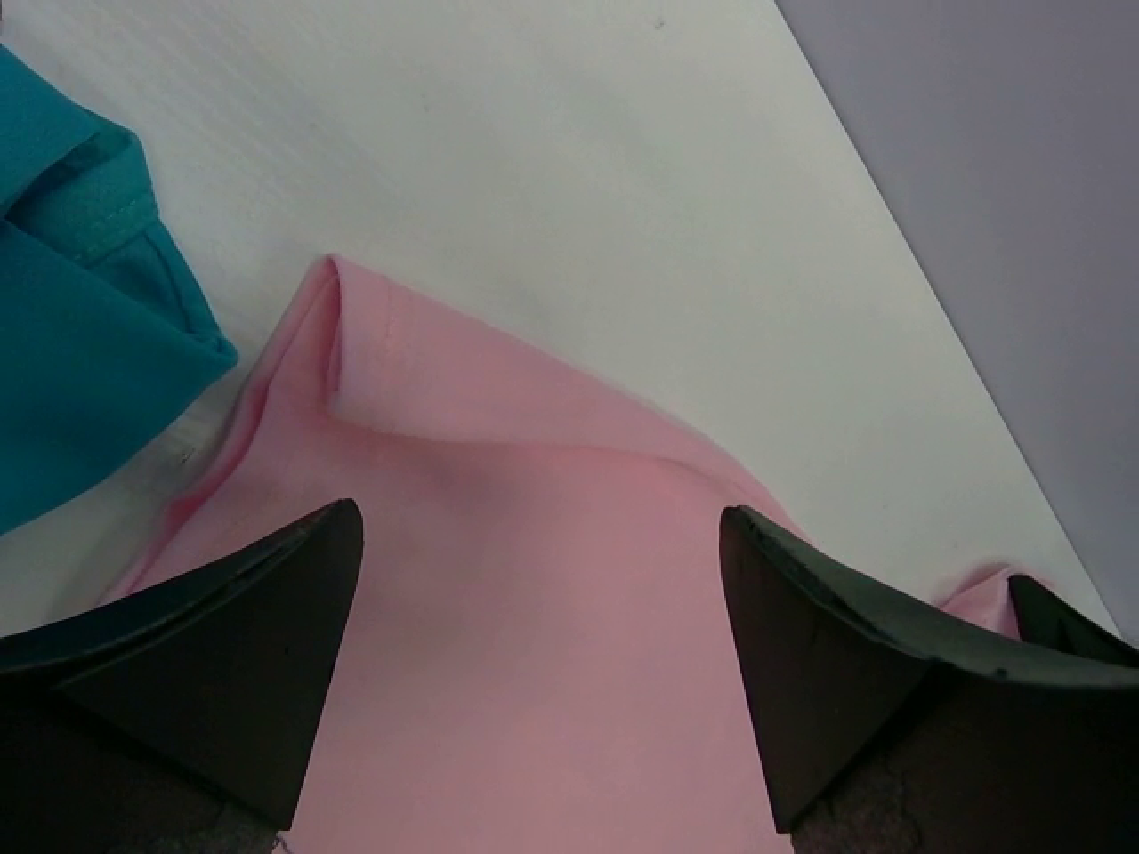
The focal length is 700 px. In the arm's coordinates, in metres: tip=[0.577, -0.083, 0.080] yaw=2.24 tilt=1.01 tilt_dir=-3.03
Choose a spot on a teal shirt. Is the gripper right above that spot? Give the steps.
Teal shirt: at (113, 342)
Where the gripper would land: (419, 483)
Error right in the picture ≈ -0.073 m
Error up in the picture ≈ 0.036 m
Picture right, in the arm's axes = (cos(yaw), sin(yaw)) = (cos(2.24), sin(2.24)) = (-0.620, 0.784)
Picture up, in the arm's axes = (-sin(yaw), cos(yaw)) = (-0.784, -0.620)
Move = error right * picture right + error up * picture up = -0.073 * (-0.620, 0.784) + 0.036 * (-0.784, -0.620) = (0.017, -0.080) m
Target = tip + move = (0.577, -0.083) + (0.017, -0.080) = (0.594, -0.163) m
Length of the move = sqrt(0.017^2 + (-0.080)^2) = 0.082 m
Lined up (within 0.02 m)? 0.082 >= 0.02, so no
